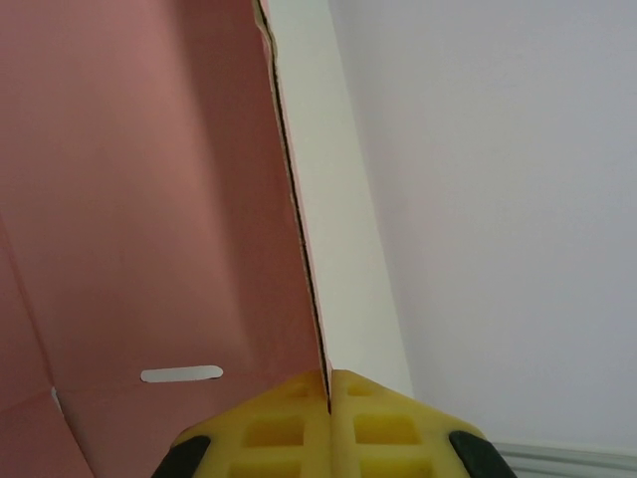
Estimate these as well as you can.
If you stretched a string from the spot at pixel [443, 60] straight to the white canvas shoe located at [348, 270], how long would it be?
No white canvas shoe in view.
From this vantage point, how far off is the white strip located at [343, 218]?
42 centimetres.
